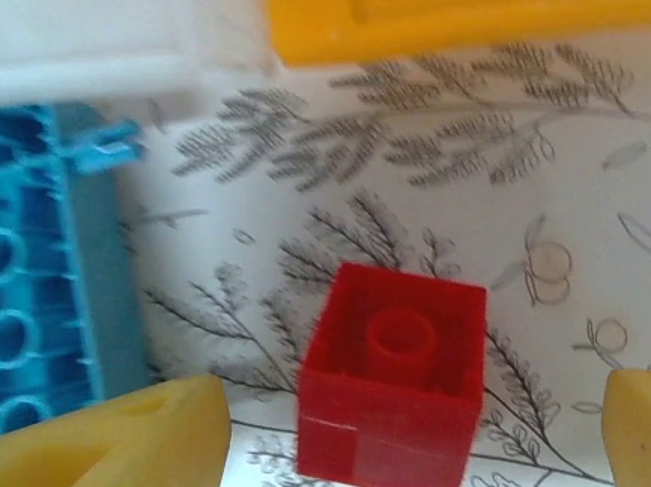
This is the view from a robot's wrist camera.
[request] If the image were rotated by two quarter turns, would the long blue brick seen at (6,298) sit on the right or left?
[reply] Right.
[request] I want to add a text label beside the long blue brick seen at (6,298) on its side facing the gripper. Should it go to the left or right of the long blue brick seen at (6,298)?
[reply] Right.
